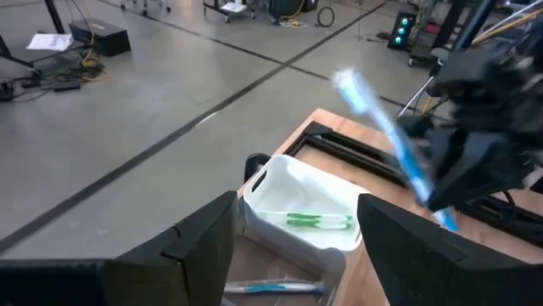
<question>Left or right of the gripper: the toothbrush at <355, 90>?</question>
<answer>right</answer>
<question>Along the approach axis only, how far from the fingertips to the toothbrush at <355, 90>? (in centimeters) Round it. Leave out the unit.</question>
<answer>11</answer>
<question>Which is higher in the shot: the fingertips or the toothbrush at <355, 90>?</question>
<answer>the toothbrush at <355, 90></answer>
